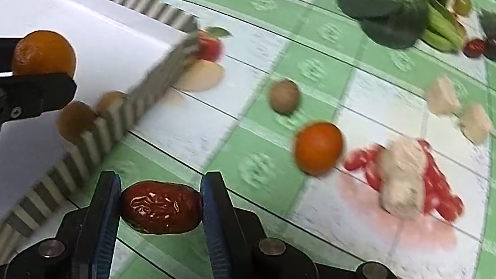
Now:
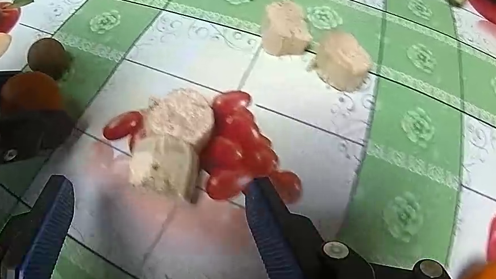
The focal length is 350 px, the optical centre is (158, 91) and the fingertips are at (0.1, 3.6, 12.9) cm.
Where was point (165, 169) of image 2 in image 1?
[418, 192]
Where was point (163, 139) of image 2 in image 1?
[411, 172]
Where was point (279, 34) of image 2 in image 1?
[448, 102]
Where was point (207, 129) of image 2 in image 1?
[424, 165]
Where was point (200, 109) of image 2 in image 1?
[418, 151]
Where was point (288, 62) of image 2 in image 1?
[444, 120]
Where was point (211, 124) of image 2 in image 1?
[425, 162]
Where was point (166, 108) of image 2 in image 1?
[401, 150]
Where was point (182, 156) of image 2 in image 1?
[420, 184]
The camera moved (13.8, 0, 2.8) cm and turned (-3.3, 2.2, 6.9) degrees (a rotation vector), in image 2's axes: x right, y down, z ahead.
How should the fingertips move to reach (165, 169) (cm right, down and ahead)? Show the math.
Same point in image 1: (418, 192)
Lens distortion: too large to triangulate
Depth by eye: about 12.7 cm
Right of the camera = (x - centre x) * depth / focal length = (165 - 158) * 12.7 / 350 = 0.3 cm
Down from the camera = (y - centre y) * depth / focal length = (169 - 91) * 12.7 / 350 = 2.8 cm
Offset = (right, down, depth) - fingertips = (0.3, 2.8, 12.7) - (0.1, 3.6, 12.9) = (0.2, -0.8, -0.2) cm
Between the fingers? yes
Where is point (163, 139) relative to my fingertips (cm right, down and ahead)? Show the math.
Same point in image 1: (411, 172)
Lens distortion: too large to triangulate
Depth by eye: about 13.5 cm
Right of the camera = (x - centre x) * depth / focal length = (163 - 158) * 13.5 / 350 = 0.2 cm
Down from the camera = (y - centre y) * depth / focal length = (139 - 91) * 13.5 / 350 = 1.9 cm
Offset = (right, down, depth) - fingertips = (0.2, 1.9, 13.5) - (0.1, 3.6, 12.9) = (0.1, -1.7, 0.6) cm
Between the fingers? maybe
